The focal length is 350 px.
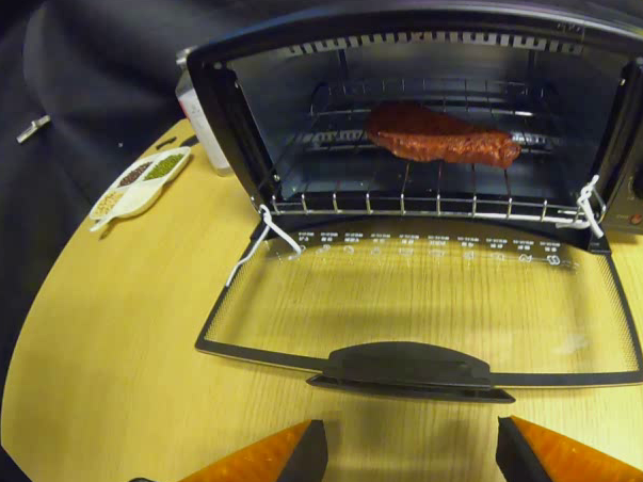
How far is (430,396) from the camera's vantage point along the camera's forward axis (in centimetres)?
16.5

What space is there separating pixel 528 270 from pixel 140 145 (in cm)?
90.8

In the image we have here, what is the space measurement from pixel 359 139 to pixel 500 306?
0.21m

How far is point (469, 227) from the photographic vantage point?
0.808 feet

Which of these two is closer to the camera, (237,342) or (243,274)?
(237,342)

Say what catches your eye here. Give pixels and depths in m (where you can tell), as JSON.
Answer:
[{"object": "wooden table", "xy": [77, 358]}, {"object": "black toaster oven", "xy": [451, 118], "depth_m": 0.224}, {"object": "wire rack", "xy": [418, 202]}]

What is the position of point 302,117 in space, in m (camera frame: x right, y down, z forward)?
(-0.024, -0.133, 0.312)

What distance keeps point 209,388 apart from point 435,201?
0.22 metres

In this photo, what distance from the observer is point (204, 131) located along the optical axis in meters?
0.37

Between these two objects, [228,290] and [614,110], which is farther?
[228,290]

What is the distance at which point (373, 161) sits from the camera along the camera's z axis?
1.024 ft

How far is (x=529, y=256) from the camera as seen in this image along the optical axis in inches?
8.29

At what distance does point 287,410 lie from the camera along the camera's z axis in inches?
7.60

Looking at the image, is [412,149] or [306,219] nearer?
[412,149]

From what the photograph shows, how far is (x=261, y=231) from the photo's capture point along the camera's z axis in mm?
277

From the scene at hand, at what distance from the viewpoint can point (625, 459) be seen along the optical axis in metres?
0.09

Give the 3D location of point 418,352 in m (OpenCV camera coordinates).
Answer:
(0.047, 0.063, 0.160)

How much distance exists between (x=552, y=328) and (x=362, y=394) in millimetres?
125
